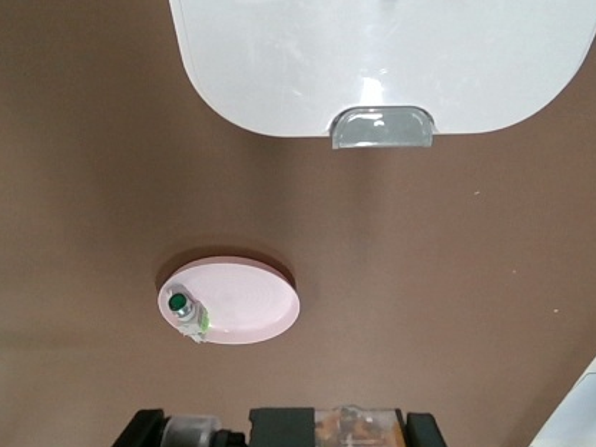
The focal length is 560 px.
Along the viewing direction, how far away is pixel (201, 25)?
About 30.5 cm from the camera.
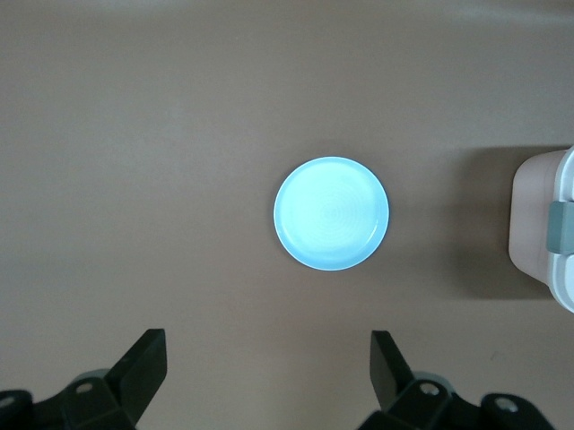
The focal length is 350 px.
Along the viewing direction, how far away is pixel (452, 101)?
About 55.6 cm from the camera.
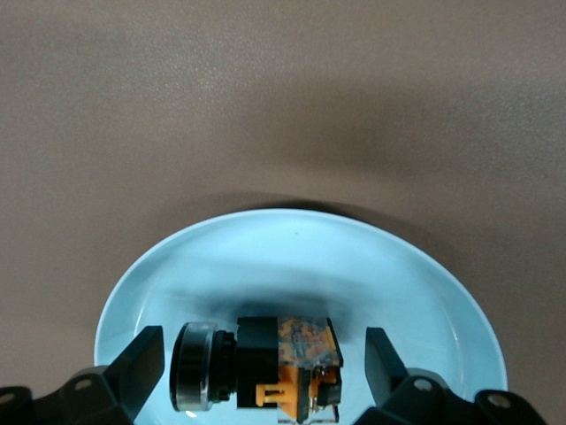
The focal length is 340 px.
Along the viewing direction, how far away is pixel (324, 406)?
About 13.3 cm from the camera.
